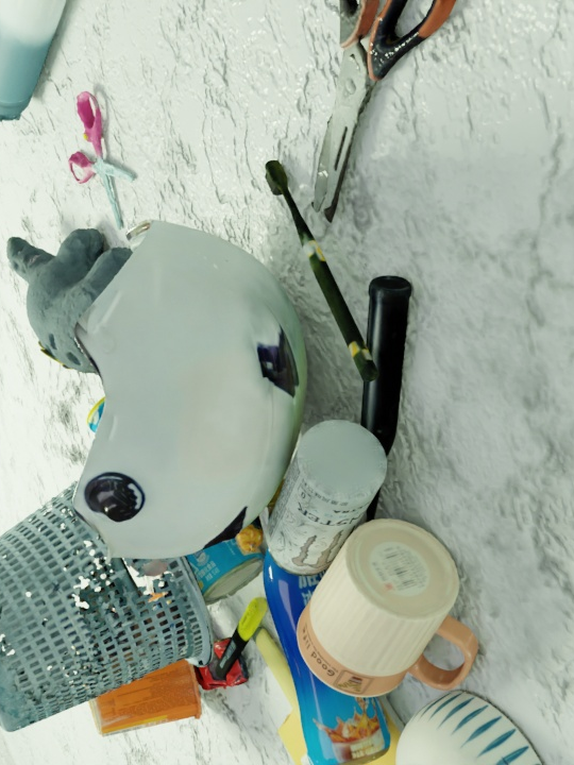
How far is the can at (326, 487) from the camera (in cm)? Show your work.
Edges: (359, 424), (286, 570)
Real size across the line of sight: about 11.3 cm
Size in pixels = sqrt((359 - 286)^2 + (570 - 424)^2) = 163 px
Focal length: about 980 px
Distance from the camera = focal length * real size / size in pixels = 980 * 11.3 / 163 = 67.9 cm
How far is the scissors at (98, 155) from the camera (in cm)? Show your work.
Edges: (84, 91), (124, 230)
Real size across the line of sight: about 14.0 cm
Size in pixels = sqrt((124 - 84)^2 + (230 - 91)^2) = 145 px
Distance from the camera = focal length * real size / size in pixels = 980 * 14.0 / 145 = 94.6 cm
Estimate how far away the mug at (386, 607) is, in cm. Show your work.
Edges: (297, 641), (478, 641)
Real size across the line of sight: about 12.3 cm
Size in pixels = 478 - 297 = 181 px
Distance from the camera = focal length * real size / size in pixels = 980 * 12.3 / 181 = 66.6 cm
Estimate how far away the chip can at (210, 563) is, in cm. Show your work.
Edges: (99, 399), (231, 596)
Real size across the line of sight: about 22.0 cm
Size in pixels = sqrt((231 - 99)^2 + (596 - 399)^2) = 237 px
Distance from the camera = focal length * real size / size in pixels = 980 * 22.0 / 237 = 91.0 cm
